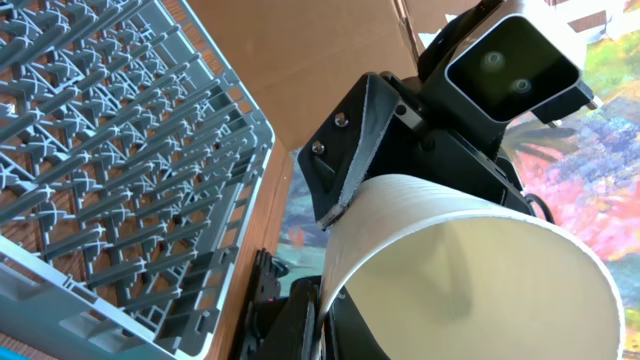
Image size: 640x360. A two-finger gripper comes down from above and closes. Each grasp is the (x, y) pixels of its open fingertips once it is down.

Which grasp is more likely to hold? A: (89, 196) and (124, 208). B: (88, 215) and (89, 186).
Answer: A

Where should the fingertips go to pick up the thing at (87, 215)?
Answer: [[99, 189], [110, 217]]

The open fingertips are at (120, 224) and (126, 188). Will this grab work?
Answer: No

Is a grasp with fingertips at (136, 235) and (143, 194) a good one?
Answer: No

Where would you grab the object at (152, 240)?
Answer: [[134, 223], [157, 249]]

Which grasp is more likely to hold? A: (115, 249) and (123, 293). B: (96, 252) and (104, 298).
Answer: A

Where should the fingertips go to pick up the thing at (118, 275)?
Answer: [[114, 254], [119, 288]]

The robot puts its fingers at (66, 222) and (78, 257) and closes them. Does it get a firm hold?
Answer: Yes

